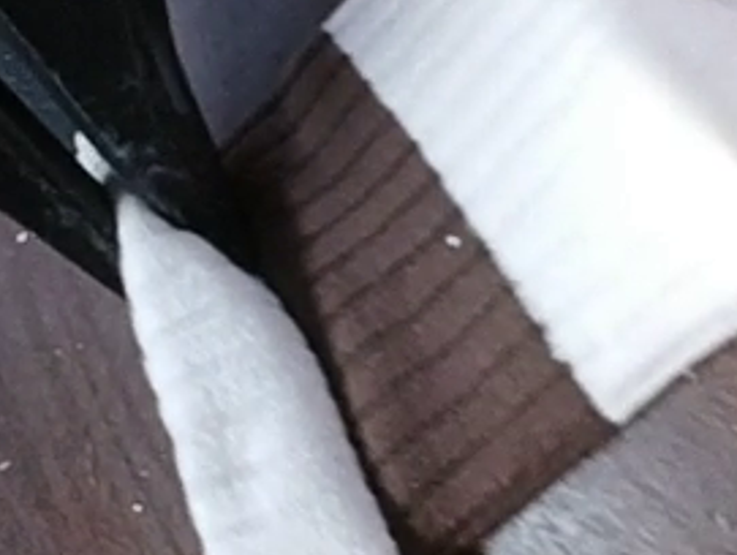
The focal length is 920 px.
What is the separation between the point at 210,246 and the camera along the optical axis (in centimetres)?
13.1

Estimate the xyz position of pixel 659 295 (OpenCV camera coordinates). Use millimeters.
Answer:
(34, 2, 103)

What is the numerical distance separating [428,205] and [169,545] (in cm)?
7.3

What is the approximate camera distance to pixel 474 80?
4.93 inches

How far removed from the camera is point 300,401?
0.12 m

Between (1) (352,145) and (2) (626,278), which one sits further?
(1) (352,145)

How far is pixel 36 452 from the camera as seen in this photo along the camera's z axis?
0.18m

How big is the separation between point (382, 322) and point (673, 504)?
1.92 inches

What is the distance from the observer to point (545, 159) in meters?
0.12

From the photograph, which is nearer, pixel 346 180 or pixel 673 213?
pixel 673 213

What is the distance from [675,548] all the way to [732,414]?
17 mm

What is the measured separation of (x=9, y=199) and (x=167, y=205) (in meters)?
0.02

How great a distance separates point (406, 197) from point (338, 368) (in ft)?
0.09

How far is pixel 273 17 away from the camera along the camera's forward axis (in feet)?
0.51

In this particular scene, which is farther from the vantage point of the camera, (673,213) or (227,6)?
(227,6)

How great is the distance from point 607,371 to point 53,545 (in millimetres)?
120

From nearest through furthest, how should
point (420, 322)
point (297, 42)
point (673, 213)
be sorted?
point (673, 213)
point (420, 322)
point (297, 42)

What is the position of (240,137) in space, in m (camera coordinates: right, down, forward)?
(-0.022, -0.024, 0.156)

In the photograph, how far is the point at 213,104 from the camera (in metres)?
0.16

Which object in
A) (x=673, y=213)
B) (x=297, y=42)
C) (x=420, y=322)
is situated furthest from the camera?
(x=297, y=42)

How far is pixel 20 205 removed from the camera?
0.12 m

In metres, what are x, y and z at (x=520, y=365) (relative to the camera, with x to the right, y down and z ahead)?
(0.019, 0.011, 0.116)

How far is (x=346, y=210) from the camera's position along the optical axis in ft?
0.45
